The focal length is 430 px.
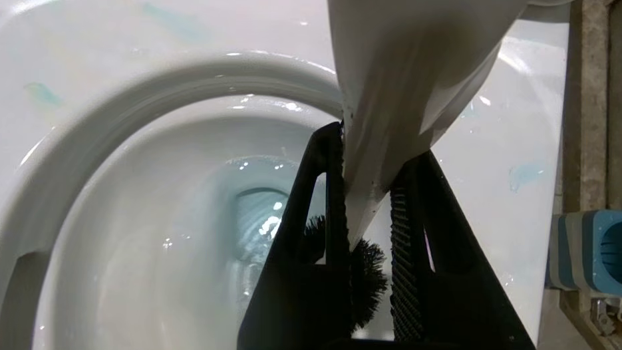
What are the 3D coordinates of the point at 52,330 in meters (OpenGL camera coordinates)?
(-0.181, -0.109, -0.307)

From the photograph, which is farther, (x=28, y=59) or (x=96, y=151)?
(x=96, y=151)

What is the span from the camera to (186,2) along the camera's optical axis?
27.1 cm

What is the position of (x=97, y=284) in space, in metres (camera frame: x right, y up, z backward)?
(-0.169, -0.086, -0.345)

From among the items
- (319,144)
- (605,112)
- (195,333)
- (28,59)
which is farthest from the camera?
(605,112)

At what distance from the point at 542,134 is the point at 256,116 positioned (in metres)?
0.206

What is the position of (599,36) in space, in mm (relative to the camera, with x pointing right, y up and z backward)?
(462, 222, -662)

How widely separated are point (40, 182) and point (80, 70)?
0.073 metres

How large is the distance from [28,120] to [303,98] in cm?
17.8

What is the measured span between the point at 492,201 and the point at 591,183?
1.582 ft

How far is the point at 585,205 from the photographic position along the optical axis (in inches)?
24.82

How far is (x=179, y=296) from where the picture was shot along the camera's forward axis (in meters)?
0.389

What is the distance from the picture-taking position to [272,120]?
0.344 metres

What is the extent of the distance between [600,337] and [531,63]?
1.754 feet

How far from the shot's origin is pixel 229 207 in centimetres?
42.7

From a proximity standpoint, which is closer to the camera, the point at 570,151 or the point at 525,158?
the point at 525,158

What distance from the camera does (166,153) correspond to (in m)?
0.346

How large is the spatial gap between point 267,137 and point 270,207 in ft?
0.346

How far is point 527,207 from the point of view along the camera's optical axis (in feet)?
0.872

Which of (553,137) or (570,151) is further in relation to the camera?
(570,151)

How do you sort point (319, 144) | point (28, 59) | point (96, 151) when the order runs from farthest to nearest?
point (96, 151) → point (28, 59) → point (319, 144)

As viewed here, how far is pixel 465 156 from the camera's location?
0.269 m

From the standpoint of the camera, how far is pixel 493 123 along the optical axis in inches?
10.70
